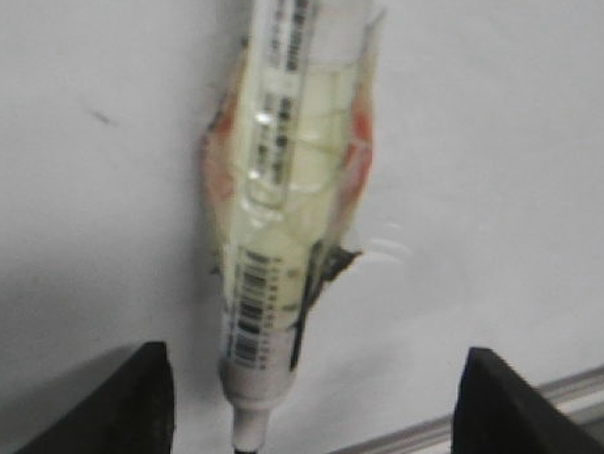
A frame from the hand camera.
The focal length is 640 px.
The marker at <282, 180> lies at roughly 9.4 cm from the camera.
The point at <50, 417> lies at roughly 13.8 cm from the camera.
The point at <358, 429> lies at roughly 17.2 cm from the camera.
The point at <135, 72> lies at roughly 10.3 cm from the camera.
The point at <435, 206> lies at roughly 13.6 cm from the camera.
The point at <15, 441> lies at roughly 13.9 cm from the camera.
